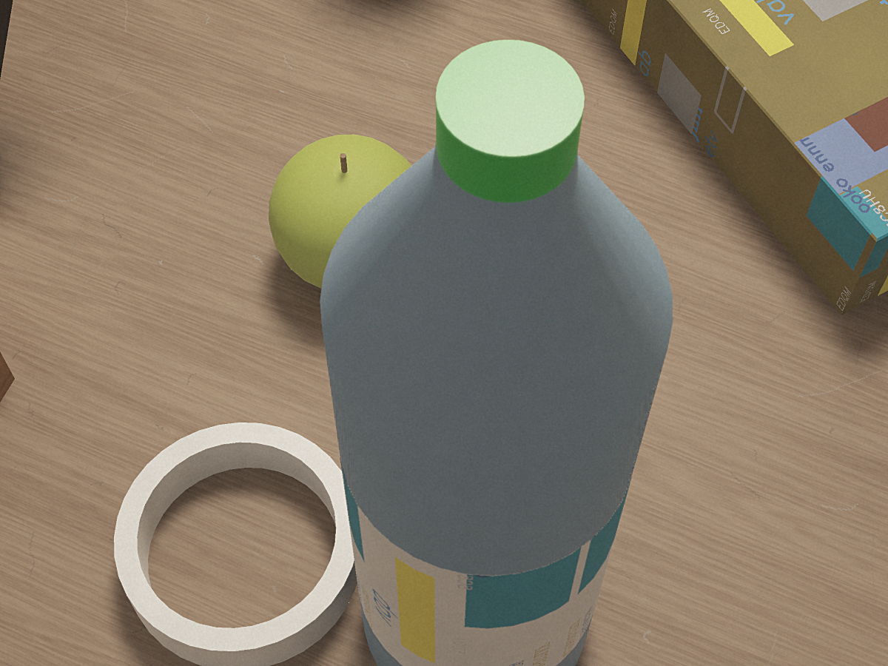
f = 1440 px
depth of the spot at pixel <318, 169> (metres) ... 0.590
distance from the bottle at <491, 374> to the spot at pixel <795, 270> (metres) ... 0.348
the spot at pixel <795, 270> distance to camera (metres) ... 0.639
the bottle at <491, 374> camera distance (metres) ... 0.325
